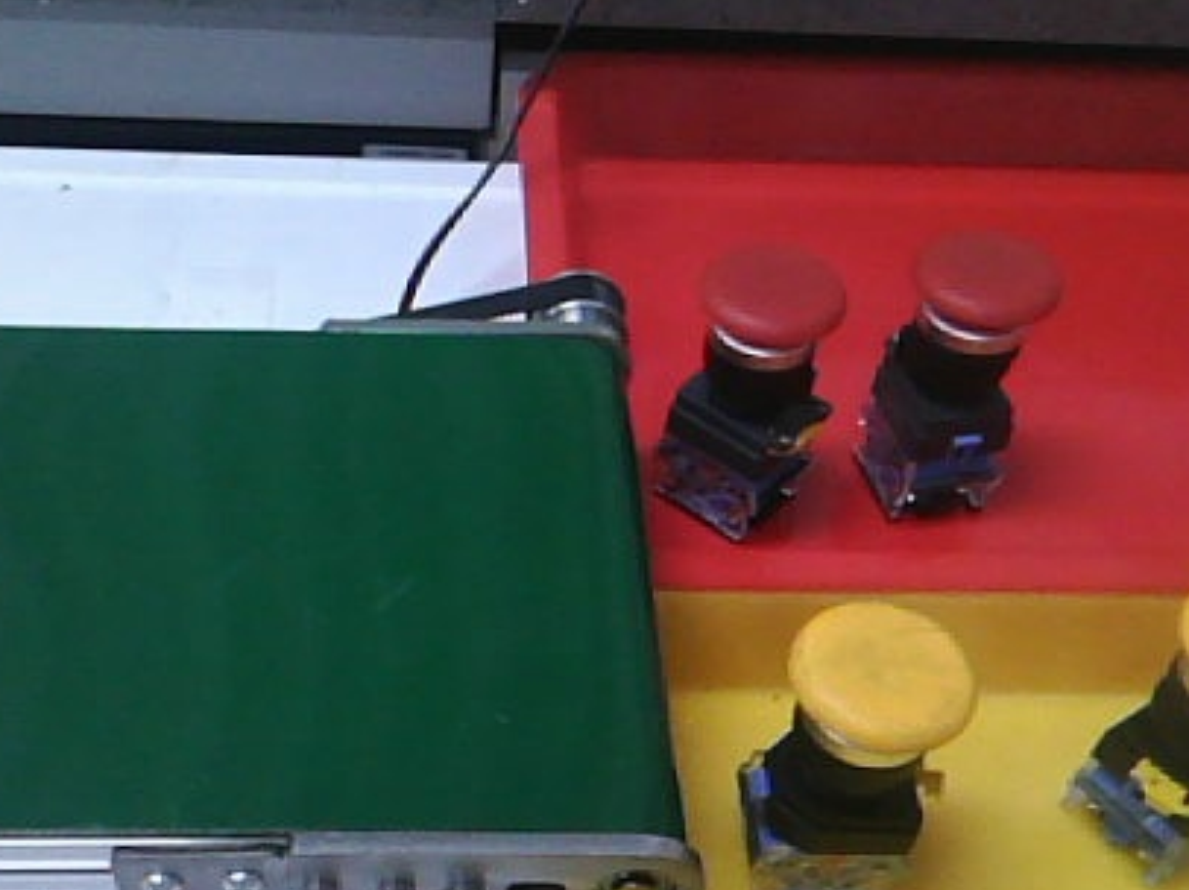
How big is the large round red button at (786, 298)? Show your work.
Physical size ≈ 3.6 cm
Opposite edges: (704, 298), (844, 298)
Size in the image = 844 - 704 = 140 px
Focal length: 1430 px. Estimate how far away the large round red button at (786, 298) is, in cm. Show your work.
Distance from the camera = focal length * physical size / size in the image = 1430 * 3.6 / 140 = 36.8 cm
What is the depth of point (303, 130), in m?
0.54
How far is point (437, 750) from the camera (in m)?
0.29
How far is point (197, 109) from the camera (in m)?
0.54
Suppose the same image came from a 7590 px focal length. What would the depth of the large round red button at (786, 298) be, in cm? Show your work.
Distance from the camera = focal length * physical size / size in the image = 7590 * 3.6 / 140 = 195.2 cm
